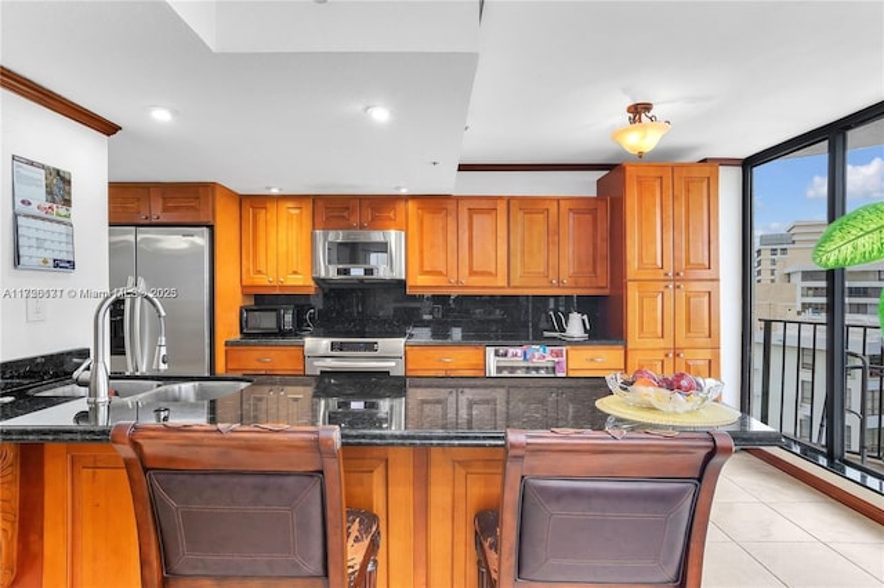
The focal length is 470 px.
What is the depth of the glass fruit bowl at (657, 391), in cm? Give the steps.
Edge pixels: (607, 385), (720, 393)
Real size ≈ 33.3 cm
Size in pixels = √((720 - 607)² + (393 - 385)²) = 113 px
Distance = focal length × real size / size in pixels = 470 × 33.3 / 113 = 138.5 cm
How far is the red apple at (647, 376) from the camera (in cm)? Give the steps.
Edge pixels: (632, 377), (659, 378)
Real size ≈ 8.3 cm
Size in pixels = √((659 - 632)² + (378 - 377)²) = 27 px
Distance = focal length × real size / size in pixels = 470 × 8.3 / 27 = 144.5 cm
